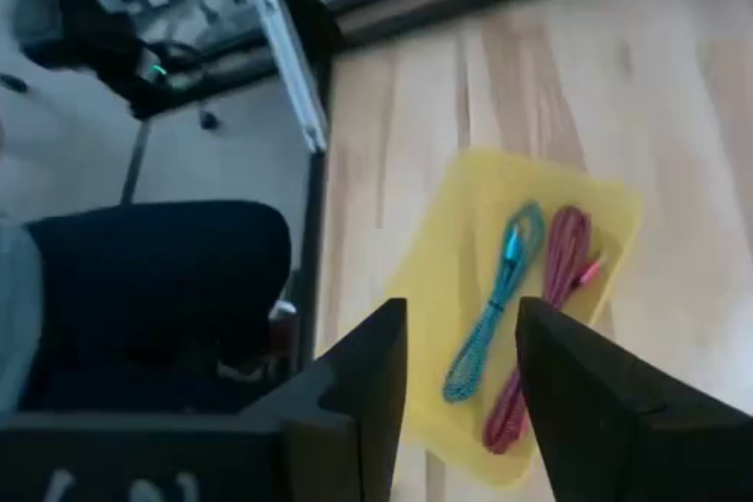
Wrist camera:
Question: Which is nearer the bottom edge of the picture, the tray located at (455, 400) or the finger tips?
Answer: The tray located at (455, 400)

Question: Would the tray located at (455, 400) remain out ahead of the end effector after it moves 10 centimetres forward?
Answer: Yes

